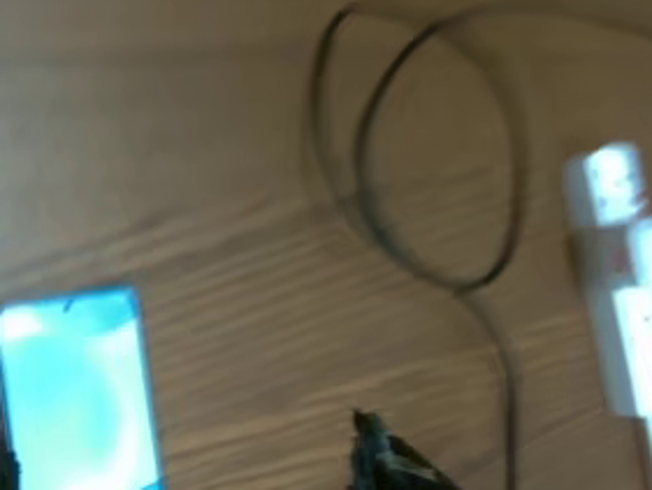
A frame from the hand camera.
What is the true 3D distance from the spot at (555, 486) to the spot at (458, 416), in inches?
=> 4 in
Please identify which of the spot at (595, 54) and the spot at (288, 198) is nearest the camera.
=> the spot at (288, 198)
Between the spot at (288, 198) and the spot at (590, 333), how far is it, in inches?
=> 12 in
